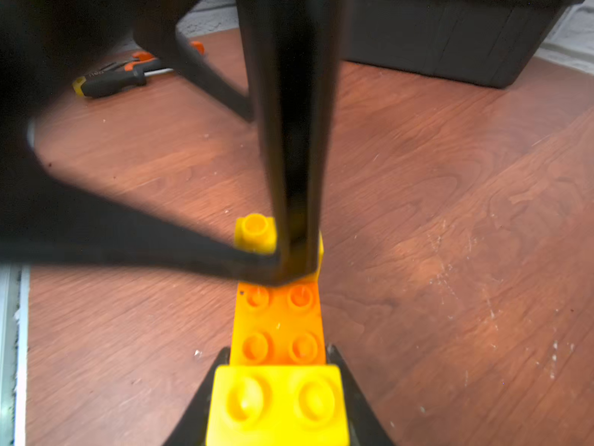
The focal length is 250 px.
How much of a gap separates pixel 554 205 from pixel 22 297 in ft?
1.329

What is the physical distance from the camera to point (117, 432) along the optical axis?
0.387ft

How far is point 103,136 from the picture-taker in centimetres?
25.9

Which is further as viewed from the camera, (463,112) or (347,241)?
(463,112)

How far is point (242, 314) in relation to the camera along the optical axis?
0.282ft

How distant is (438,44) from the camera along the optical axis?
34.5cm

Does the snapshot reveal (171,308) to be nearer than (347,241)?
Yes

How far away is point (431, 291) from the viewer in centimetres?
17.0

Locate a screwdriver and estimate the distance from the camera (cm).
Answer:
[115, 79], 30.9 cm

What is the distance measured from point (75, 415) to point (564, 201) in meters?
0.368

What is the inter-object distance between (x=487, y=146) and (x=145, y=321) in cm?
33.8

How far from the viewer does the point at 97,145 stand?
0.813 ft

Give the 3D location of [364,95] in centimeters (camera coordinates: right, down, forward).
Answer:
(8.4, -15.1, 32.4)

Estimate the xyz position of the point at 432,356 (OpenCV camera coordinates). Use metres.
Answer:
(0.075, 0.069, 0.147)

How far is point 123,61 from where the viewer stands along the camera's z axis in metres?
0.356

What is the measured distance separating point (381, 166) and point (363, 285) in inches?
4.77

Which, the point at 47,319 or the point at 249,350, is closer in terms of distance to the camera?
the point at 249,350

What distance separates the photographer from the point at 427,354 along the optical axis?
0.147 metres
